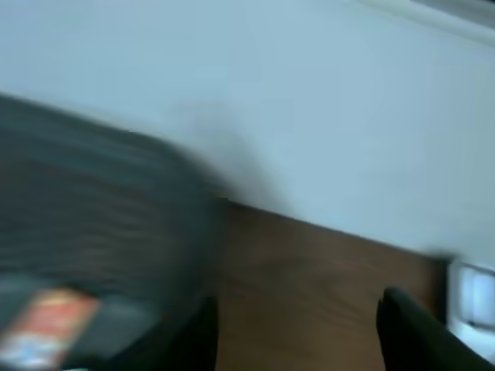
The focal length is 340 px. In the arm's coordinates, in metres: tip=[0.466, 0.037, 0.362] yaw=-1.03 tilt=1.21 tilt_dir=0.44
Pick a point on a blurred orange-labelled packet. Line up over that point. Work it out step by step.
Blurred orange-labelled packet: pixel (42, 325)
Spot straight below the gripper: below the image
Error right in the image ≈ -0.188 m
Error up in the image ≈ 0.084 m
Image right, in the arm's axes = (cos(yaw), sin(yaw)) = (cos(-1.03), sin(-1.03)) = (0.515, -0.857)
Image up, in the arm's axes = (-sin(yaw), cos(yaw)) = (0.857, 0.515)
Move = error right × image right + error up × image up = -0.188 × (0.515, -0.857) + 0.084 × (0.857, 0.515) = (-0.025, 0.204) m
New position = tip + move = (0.466, 0.037) + (-0.025, 0.204) = (0.441, 0.241) m
Length of the move = √((-0.025)² + 0.204²) = 0.206 m
Lined up before moving (within 0.02 m)? 0.206 ≥ 0.02, so no
